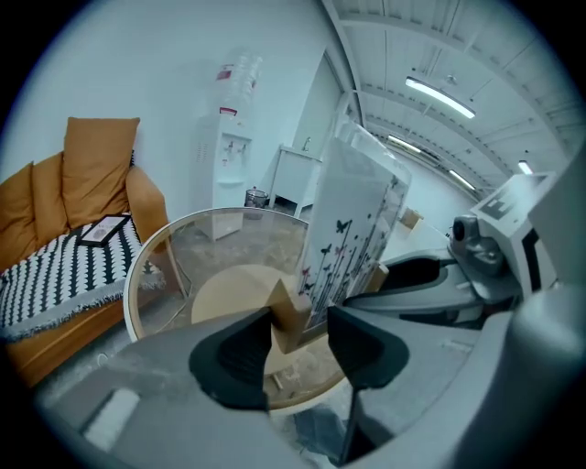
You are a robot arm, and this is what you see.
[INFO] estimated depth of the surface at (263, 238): 582 millimetres
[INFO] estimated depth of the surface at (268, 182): 1573 millimetres
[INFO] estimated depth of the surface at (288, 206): 1892 millimetres
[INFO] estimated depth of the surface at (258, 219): 550 millimetres
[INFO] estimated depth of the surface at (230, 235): 517 millimetres
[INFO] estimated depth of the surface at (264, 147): 1221 millimetres
